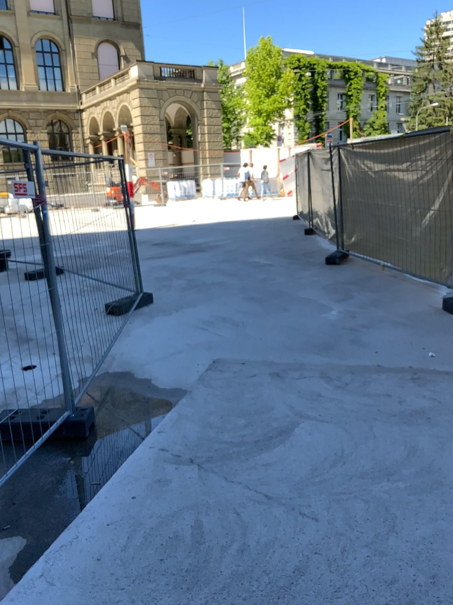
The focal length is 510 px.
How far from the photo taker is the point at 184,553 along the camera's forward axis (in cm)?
214

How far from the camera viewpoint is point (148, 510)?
2.46m

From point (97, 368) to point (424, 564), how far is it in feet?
11.0

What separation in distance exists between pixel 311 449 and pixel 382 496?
57 centimetres

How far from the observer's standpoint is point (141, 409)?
394 centimetres

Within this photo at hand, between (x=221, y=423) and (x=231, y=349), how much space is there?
154cm

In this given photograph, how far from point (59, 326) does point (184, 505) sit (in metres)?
1.56

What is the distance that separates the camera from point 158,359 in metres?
4.83

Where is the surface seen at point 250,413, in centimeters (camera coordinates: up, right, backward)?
(-79, 16, -354)

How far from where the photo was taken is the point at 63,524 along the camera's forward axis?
2645 mm

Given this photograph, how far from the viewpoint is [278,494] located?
256 cm

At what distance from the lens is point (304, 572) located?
200 centimetres

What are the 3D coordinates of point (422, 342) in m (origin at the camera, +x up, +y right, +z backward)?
(-0.39, 1.83, -4.76)

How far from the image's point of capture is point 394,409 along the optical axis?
3473 mm

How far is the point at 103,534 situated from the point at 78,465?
95 cm

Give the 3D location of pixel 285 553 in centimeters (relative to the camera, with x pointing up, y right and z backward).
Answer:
(-105, 24, -212)

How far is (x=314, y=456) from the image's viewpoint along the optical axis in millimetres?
2914
